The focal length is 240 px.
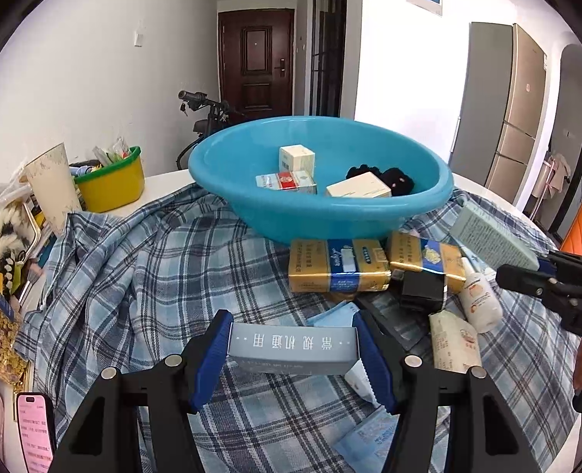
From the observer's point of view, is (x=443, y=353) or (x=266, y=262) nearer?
(x=443, y=353)

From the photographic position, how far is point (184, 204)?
32.3 cm

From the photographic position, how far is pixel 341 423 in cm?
12.8

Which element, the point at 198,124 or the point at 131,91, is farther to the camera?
the point at 198,124

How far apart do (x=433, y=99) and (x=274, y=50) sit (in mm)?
2964

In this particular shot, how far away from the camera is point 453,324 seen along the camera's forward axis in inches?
6.01

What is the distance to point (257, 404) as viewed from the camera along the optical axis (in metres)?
0.141

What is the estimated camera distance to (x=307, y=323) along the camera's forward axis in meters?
0.200

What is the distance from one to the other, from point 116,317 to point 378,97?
1.728m

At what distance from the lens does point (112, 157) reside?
0.314m

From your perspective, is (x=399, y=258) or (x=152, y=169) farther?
(x=152, y=169)

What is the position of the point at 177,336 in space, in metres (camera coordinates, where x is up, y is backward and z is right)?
(-0.088, -0.182, -0.103)

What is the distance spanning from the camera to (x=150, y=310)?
18.5 centimetres

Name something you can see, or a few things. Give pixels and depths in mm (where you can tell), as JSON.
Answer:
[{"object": "flat cream box", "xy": [358, 189], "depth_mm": 253}, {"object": "white plastic bottle", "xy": [479, 296], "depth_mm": 175}, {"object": "basin", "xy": [324, 223]}, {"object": "blue-and-white plaid cloth", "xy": [139, 269], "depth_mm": 214}, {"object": "cream cube-shaped box", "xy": [296, 158], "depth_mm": 372}, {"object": "red-and-white pack", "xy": [288, 181], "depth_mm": 355}]

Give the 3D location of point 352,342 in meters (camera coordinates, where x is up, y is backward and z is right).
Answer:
(-0.050, -0.103, 0.030)

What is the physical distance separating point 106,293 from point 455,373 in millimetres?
268

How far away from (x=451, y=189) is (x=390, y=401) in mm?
238

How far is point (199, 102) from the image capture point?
31.35 inches
